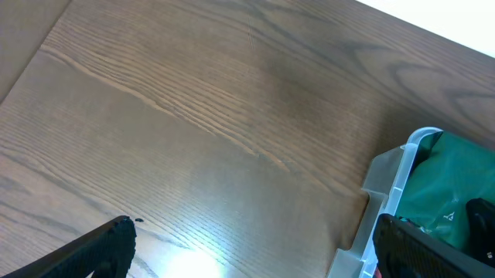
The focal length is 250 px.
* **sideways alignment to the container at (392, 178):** 17.5 cm right.
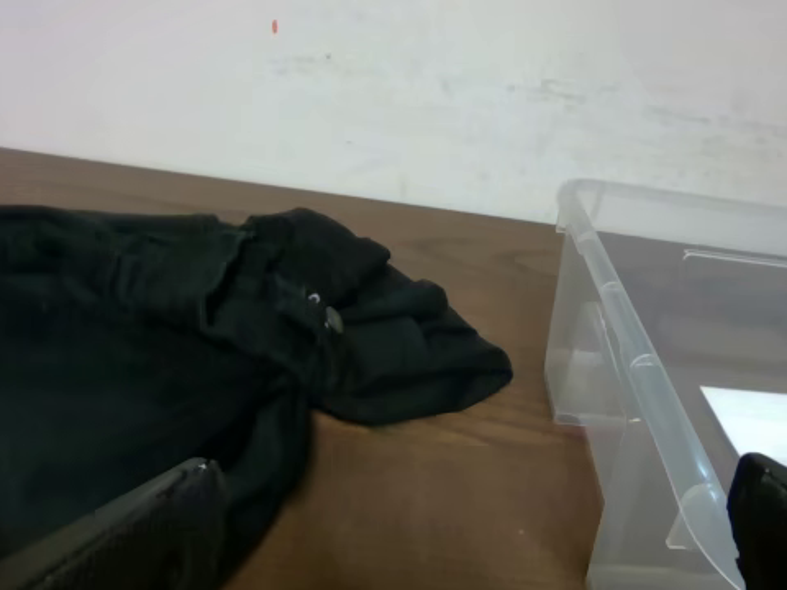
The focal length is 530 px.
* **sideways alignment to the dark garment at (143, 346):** 16.6 cm left.
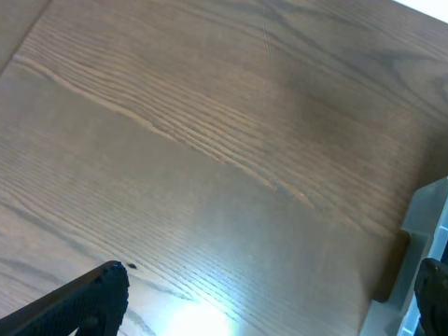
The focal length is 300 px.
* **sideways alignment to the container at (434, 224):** 17.3 cm right.
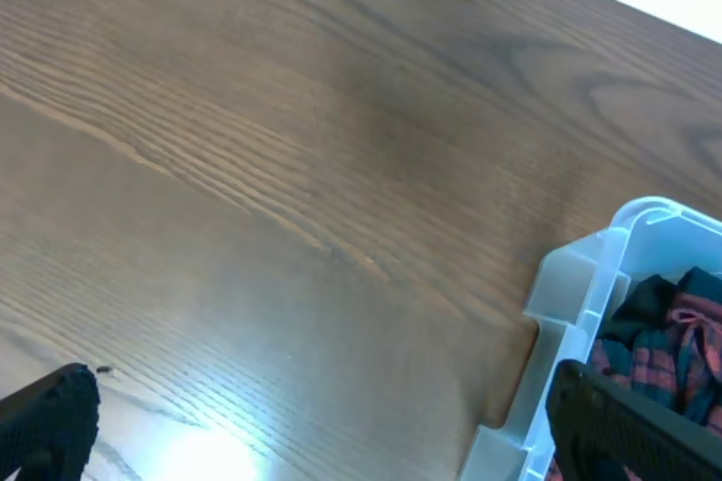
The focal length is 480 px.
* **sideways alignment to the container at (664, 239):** 24.4 cm right.
